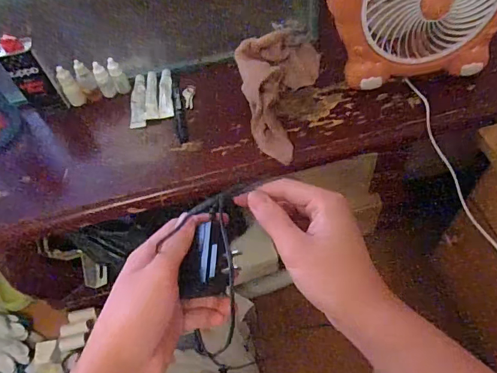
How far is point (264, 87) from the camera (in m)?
0.55
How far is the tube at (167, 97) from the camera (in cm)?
64.8
